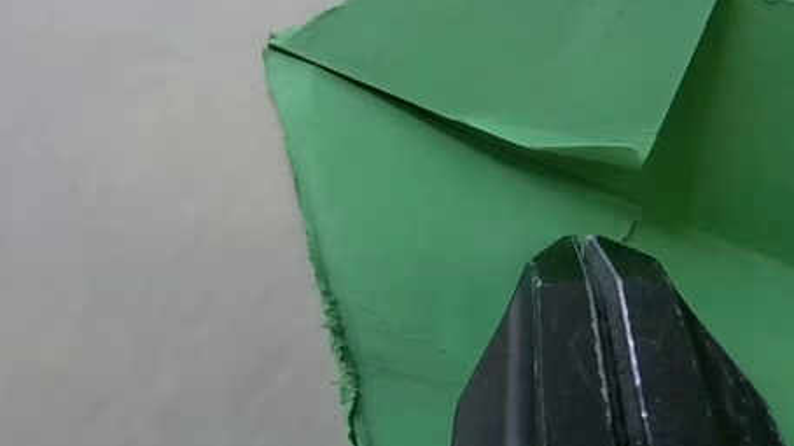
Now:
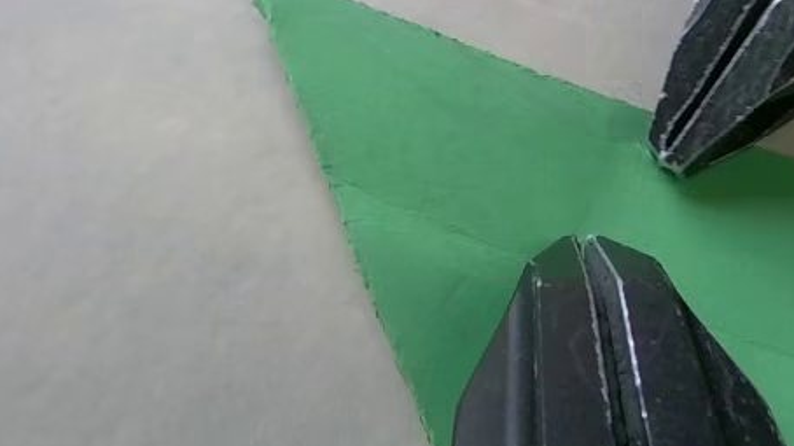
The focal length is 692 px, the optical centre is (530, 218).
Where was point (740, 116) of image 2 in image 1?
moved
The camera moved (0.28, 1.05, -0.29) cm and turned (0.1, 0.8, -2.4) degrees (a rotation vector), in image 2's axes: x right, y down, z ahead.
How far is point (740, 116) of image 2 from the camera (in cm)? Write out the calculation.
In image 1: it moved, so can't triangulate
Depth by eye ≈ 10.1 cm
